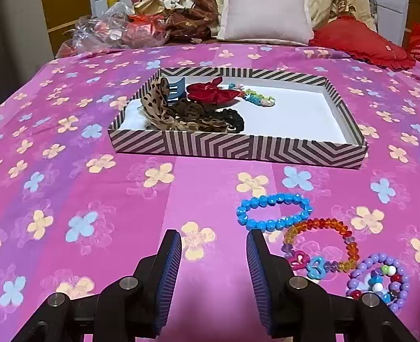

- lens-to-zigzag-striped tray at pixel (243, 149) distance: 278 millimetres
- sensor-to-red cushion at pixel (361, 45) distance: 654 millimetres
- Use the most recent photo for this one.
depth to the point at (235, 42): 883 millimetres
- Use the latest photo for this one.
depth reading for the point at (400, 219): 209 millimetres
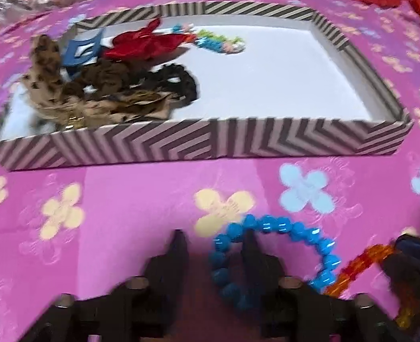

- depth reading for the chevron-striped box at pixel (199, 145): 143 millimetres
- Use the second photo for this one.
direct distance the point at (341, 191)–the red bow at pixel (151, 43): 210 millimetres
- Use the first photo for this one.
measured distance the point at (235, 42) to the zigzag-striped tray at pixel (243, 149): 779 millimetres
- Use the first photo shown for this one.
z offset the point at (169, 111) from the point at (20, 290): 170 millimetres
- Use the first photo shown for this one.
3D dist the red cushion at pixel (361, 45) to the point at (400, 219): 733 millimetres
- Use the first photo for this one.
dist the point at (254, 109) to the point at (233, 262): 256 millimetres
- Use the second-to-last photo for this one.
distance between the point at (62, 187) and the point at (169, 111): 179 millimetres
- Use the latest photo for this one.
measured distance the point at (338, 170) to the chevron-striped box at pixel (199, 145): 95 millimetres
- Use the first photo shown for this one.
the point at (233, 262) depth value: 197 millimetres
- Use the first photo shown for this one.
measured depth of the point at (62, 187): 273 millimetres
